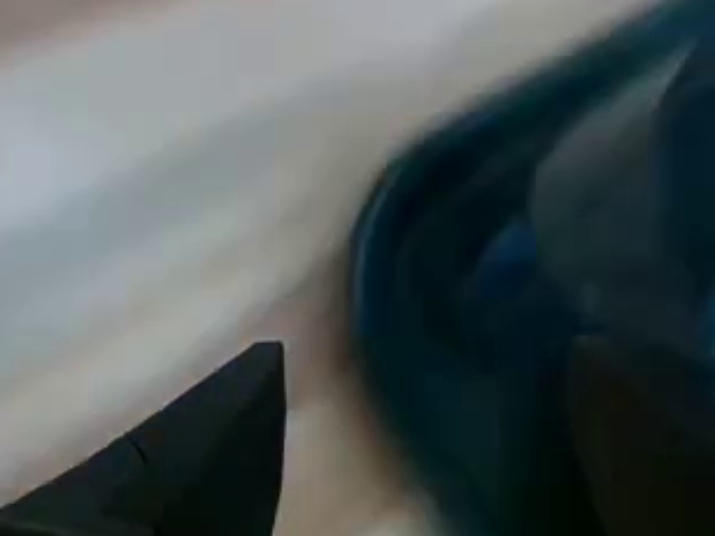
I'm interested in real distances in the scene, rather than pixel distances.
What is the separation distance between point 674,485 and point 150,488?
52 mm

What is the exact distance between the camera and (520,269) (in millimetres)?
260

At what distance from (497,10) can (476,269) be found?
0.11 m

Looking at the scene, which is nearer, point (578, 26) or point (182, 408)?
point (182, 408)

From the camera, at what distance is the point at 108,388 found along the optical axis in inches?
8.29

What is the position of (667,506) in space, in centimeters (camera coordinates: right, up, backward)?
(3.2, -2.5, -7.9)

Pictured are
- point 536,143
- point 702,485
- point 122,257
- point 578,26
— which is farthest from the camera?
point 578,26

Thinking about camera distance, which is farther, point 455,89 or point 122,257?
point 455,89

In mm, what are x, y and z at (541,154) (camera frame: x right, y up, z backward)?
(67, 41, -275)

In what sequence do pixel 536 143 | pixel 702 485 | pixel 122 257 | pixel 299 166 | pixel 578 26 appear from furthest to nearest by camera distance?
pixel 578 26 → pixel 536 143 → pixel 299 166 → pixel 122 257 → pixel 702 485

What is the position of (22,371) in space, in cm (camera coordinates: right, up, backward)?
(-9.0, -2.8, -20.2)

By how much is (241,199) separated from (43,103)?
6.3 cm

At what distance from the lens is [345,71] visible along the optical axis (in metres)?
0.26

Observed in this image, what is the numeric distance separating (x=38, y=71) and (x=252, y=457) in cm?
17.2

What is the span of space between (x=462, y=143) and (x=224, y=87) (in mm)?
80

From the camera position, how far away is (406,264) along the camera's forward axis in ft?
0.80

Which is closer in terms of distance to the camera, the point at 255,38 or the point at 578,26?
the point at 255,38

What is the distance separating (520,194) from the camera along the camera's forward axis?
0.27 meters

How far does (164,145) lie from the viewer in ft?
0.74

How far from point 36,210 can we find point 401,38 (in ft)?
0.45

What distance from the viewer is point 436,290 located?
9.69 inches

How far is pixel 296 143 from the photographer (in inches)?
9.66

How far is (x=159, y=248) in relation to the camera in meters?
0.22
